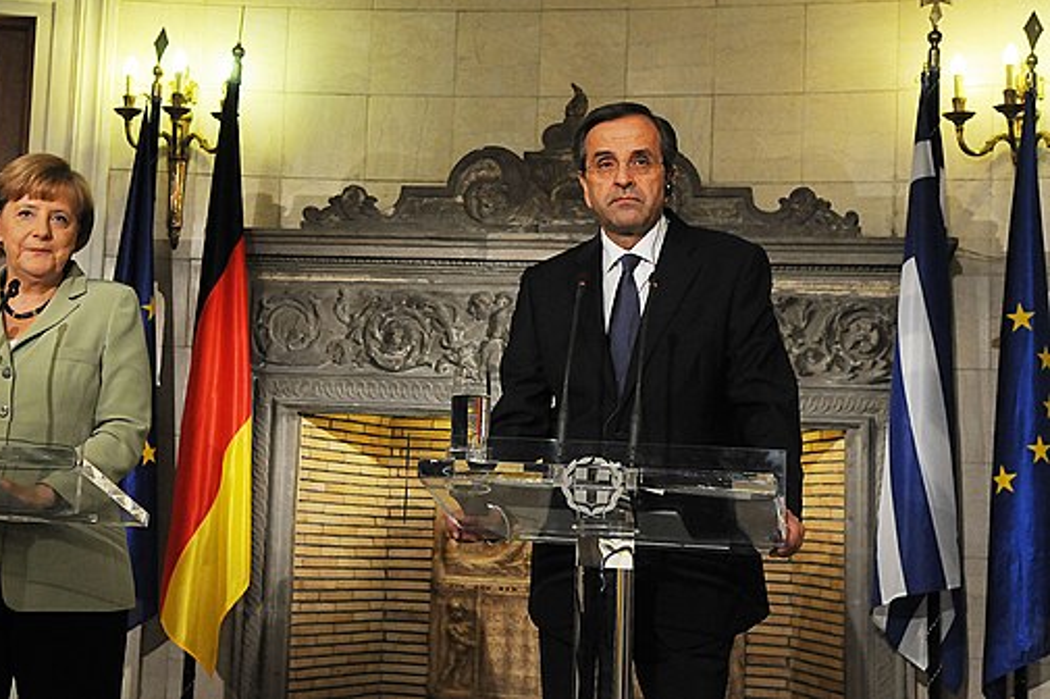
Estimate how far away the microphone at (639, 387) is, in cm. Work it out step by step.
Opposite edges: (640, 296), (633, 466)
Real size across the view ≈ 27.5 cm
Size in the image = sqrt((640 - 633)^2 + (466 - 296)^2) = 170 px
Focal length ≈ 1820 px
Distance = focal length * real size / size in the image = 1820 * 27.5 / 170 = 294.4 cm
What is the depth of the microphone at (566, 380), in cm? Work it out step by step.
Opposite edges: (580, 278), (558, 460)
Real size across the view ≈ 29.3 cm
Size in the image = sqrt((580 - 558)^2 + (460 - 278)^2) = 183 px
Distance = focal length * real size / size in the image = 1820 * 29.3 / 183 = 291.4 cm
